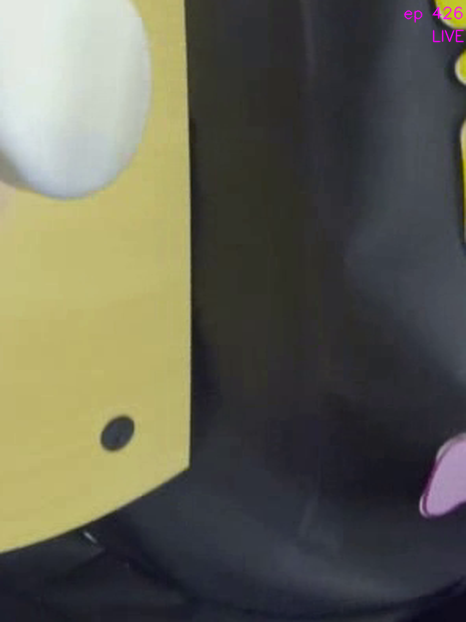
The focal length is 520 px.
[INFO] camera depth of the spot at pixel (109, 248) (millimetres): 508
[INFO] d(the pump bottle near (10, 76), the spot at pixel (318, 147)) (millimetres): 555
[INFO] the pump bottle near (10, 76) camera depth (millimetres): 66
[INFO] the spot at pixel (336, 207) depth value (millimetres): 586
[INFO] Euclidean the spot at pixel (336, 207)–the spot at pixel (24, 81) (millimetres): 551
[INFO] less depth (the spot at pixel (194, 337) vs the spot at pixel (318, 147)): spot at pixel (318, 147)
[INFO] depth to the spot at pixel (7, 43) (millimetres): 64
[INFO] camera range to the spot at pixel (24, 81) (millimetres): 68
